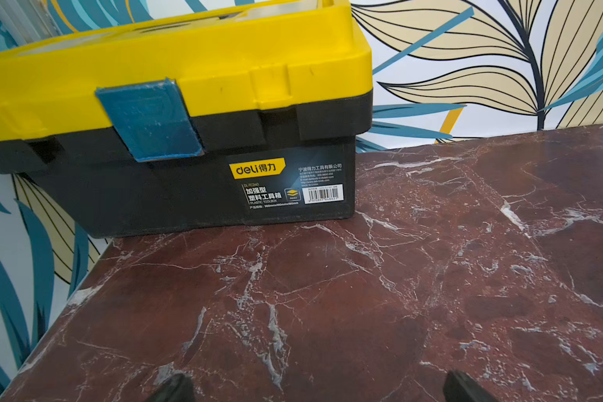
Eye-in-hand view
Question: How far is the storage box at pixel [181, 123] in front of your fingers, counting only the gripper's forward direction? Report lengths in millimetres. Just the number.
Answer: 165

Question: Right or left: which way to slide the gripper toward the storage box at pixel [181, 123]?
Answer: left

